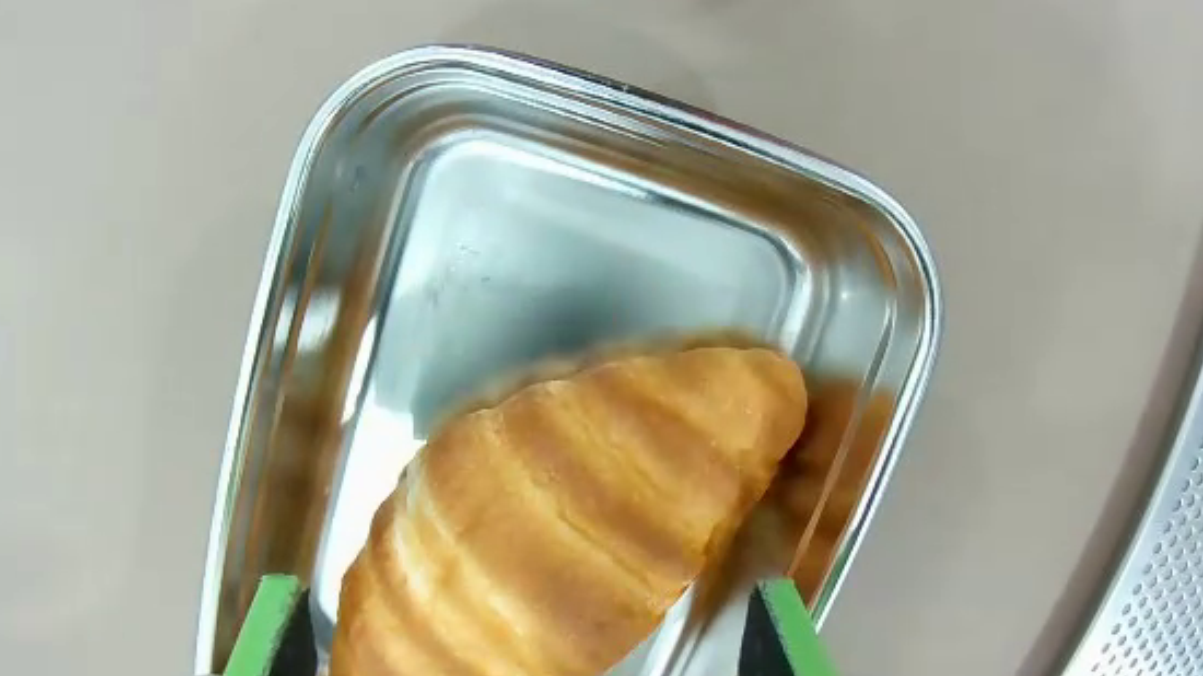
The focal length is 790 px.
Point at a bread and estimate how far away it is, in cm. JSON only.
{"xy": [539, 534], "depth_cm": 16.4}
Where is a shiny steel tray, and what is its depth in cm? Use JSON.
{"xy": [495, 215], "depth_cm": 18.7}
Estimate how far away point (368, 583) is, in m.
0.182
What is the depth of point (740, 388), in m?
0.173
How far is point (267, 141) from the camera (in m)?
0.190
